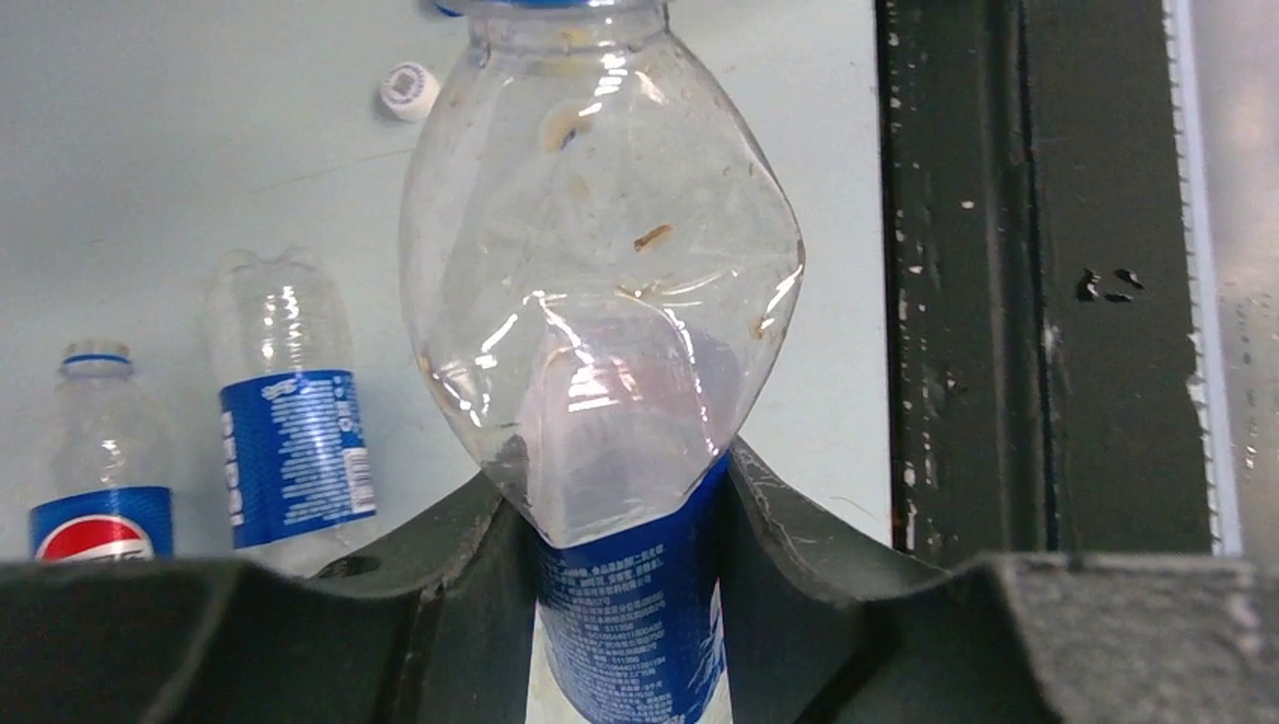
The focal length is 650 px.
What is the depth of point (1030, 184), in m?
0.295
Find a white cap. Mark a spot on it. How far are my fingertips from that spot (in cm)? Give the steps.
Where the fingertips would meet: at (633, 440), depth ≈ 14.9 cm
White cap: at (410, 86), depth ≈ 36.2 cm
Ahead = object depth - fingertip depth = 36.2 - 14.9 = 21.3 cm
Right of the fingertips ≈ -12.8 cm
Down from the fingertips ≈ -17.3 cm
Total distance = √(ahead² + right² + down²) = √(21.3² + (-12.8)² + (-17.3)²) = 30.3 cm
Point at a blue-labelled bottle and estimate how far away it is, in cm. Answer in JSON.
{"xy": [104, 490], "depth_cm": 32.7}
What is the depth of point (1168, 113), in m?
0.287
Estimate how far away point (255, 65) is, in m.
0.394
